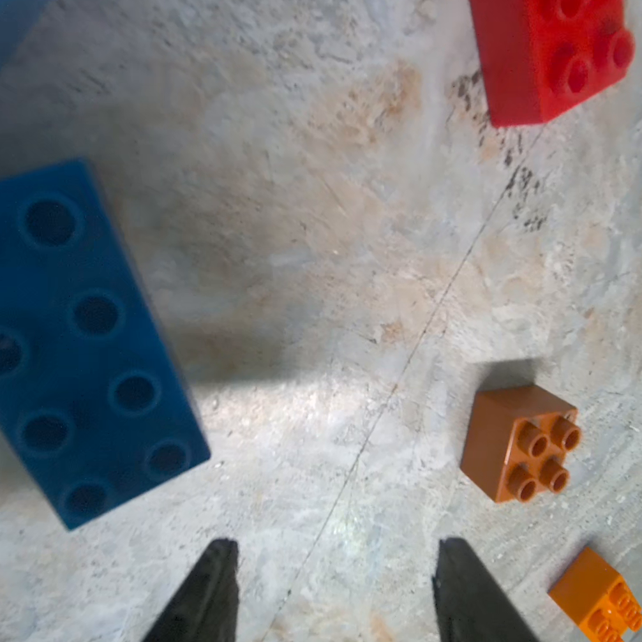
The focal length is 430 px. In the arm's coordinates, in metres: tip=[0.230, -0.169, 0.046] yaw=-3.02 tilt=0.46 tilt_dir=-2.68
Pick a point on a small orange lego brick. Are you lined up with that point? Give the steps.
Small orange lego brick: at (593, 596)
Going straight down, the gripper lands at: (281, 451)
Error right in the image ≈ 0.149 m
Error up in the image ≈ -0.113 m
Image right, in the arm's axes = (cos(yaw), sin(yaw)) = (cos(-3.02), sin(-3.02)) = (-0.993, -0.121)
Image up, in the arm's axes = (-sin(yaw), cos(yaw)) = (0.121, -0.993)
Move = error right × image right + error up × image up = 0.149 × (-0.993, -0.121) + (-0.113) × (0.121, -0.993) = (-0.162, 0.094) m
Goal = tip + move = (0.230, -0.169) + (-0.162, 0.094) = (0.068, -0.075) m
Length of the move = √((-0.162)² + 0.094²) = 0.187 m
Lined up (within 0.02 m)? 0.187 ≥ 0.02, so no
